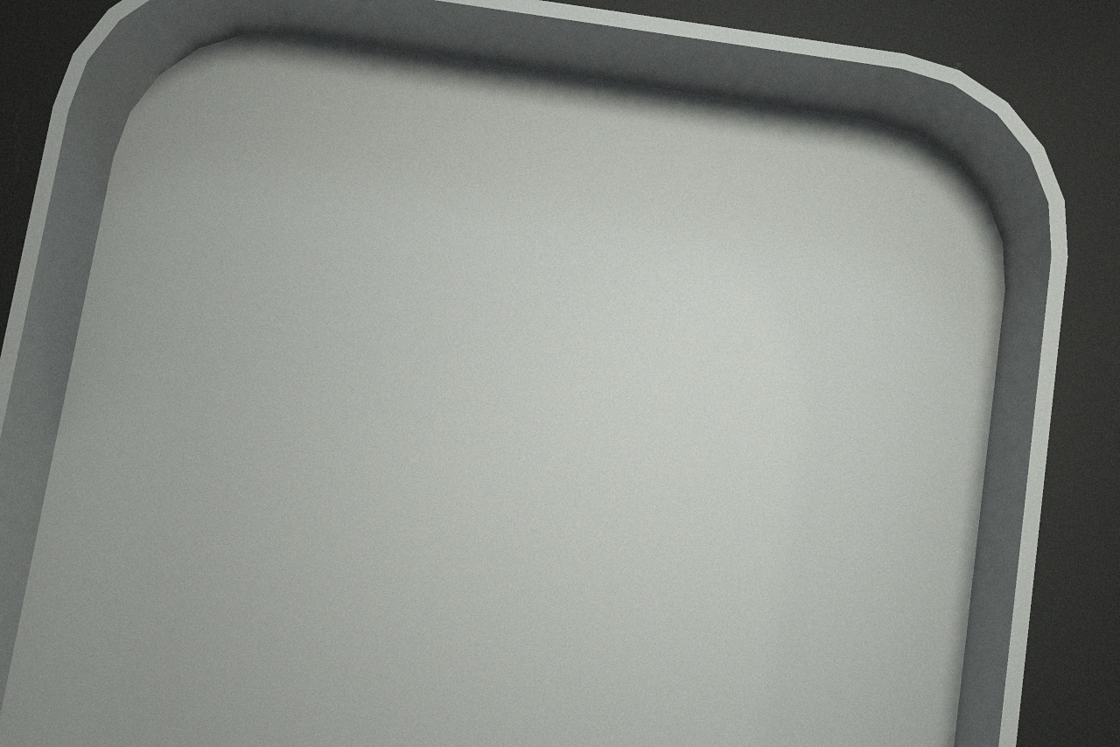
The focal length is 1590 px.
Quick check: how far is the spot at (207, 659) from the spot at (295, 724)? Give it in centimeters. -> 2.2 cm
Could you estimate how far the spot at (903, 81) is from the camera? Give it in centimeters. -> 31.1 cm
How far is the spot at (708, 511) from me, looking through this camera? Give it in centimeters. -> 32.3 cm
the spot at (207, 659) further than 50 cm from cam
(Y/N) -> N
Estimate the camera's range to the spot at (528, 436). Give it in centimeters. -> 32.6 cm
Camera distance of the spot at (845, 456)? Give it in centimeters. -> 32.5 cm
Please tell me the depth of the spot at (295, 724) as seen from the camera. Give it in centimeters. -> 31.6 cm
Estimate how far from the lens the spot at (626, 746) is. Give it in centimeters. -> 31.6 cm
